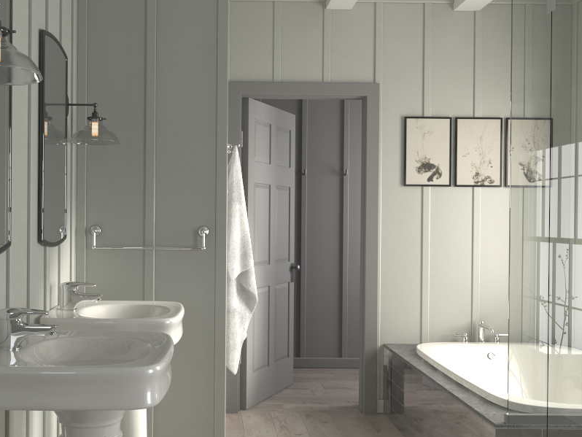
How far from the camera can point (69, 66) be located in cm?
297

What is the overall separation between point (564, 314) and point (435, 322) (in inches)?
84.4

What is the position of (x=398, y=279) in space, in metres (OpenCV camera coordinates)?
(0.71, 0.40, 4.41)

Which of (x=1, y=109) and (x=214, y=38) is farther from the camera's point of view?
(x=214, y=38)

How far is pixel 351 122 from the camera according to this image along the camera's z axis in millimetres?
5708

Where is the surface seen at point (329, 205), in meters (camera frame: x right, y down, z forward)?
(0.33, -0.11, 5.68)

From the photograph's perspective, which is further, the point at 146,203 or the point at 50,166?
the point at 146,203

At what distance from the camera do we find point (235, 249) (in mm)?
3314

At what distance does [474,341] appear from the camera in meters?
4.46

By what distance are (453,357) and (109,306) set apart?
7.65 ft

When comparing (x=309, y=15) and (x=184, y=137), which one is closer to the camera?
(x=184, y=137)

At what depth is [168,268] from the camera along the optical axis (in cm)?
321

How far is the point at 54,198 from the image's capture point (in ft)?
8.58

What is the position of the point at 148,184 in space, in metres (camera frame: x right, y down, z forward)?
(-0.72, -0.17, 3.19)

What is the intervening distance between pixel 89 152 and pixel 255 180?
4.86ft

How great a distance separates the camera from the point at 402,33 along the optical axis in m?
4.41

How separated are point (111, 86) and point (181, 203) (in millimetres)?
685

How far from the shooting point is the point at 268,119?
15.1 ft

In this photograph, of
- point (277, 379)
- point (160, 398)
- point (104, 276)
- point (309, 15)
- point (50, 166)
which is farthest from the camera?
point (277, 379)

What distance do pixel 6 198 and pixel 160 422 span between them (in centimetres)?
166

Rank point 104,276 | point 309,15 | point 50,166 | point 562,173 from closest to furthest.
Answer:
point 562,173 < point 50,166 < point 104,276 < point 309,15

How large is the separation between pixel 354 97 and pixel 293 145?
2.64 feet

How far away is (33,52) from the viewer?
231cm
